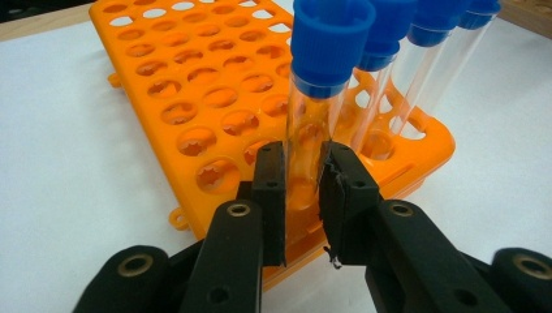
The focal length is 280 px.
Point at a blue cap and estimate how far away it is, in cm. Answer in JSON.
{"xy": [332, 22], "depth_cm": 4.8}
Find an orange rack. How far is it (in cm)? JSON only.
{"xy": [199, 55], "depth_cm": 17.8}
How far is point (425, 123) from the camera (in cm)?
13.7
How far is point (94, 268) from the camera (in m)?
0.14
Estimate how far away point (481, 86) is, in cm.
23.2
